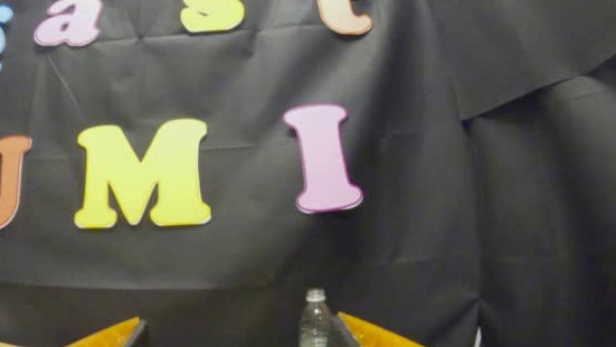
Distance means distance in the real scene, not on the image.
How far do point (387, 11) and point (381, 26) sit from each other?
8.0 centimetres

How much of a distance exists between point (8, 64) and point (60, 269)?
728mm

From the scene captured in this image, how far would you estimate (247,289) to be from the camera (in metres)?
0.80

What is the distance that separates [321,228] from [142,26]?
82.9cm

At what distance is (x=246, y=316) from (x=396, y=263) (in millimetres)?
400

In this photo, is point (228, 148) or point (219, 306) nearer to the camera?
point (219, 306)

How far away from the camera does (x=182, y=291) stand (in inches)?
30.47

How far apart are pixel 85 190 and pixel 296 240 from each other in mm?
554

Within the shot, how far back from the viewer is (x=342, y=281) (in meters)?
0.84

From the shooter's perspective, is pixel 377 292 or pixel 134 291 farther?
pixel 377 292

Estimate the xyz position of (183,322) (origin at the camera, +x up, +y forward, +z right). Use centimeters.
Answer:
(-41.2, 75.9, -28.4)

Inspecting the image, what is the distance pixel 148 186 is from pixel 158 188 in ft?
0.09

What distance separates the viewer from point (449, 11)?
94.6cm

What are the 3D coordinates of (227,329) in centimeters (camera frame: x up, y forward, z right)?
(-42.7, 77.4, -17.8)

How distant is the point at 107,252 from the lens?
29.91 inches

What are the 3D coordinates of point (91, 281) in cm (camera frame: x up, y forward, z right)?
(-30.9, 73.4, -52.6)

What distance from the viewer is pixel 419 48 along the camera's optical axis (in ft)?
3.33

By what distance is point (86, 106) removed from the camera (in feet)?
2.70

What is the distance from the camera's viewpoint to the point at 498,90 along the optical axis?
81.1 cm

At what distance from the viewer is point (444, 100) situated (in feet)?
3.20

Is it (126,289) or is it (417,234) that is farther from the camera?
(417,234)
